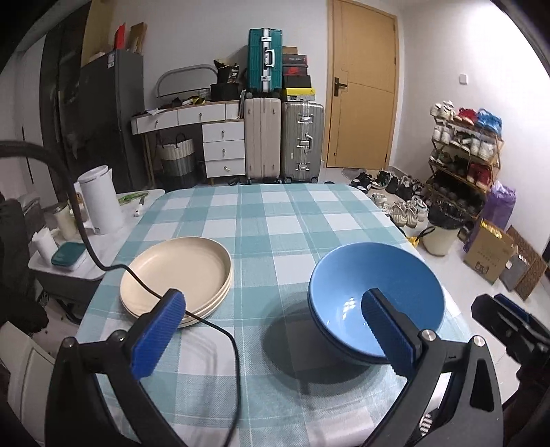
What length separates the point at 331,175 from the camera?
212.7cm

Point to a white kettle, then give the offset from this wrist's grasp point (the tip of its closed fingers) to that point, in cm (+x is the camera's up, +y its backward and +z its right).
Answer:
(100,203), offset (12.0, -40.8, -58.4)

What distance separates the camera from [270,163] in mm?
1773

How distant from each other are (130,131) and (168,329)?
216.8 cm

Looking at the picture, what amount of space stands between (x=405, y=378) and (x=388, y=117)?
275.1 centimetres

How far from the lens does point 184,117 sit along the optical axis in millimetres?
1492

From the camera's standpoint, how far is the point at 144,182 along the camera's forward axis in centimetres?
187.6

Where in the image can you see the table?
(275,213)

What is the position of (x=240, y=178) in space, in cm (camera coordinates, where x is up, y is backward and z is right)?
(45.0, -184.9, -29.1)

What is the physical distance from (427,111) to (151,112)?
2740 mm

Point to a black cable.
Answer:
(220, 330)

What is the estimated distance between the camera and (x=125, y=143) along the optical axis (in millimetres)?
1484

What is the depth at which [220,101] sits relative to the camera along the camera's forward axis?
58.06 inches

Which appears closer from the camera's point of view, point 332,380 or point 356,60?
point 332,380

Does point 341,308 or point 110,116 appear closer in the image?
point 341,308

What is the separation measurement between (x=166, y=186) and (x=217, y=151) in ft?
1.94

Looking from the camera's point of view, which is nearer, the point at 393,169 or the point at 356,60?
the point at 356,60

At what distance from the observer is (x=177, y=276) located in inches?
13.08

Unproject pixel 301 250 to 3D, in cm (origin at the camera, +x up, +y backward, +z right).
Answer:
(-4.4, -41.6, 5.7)

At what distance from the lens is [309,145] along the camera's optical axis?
5.549ft
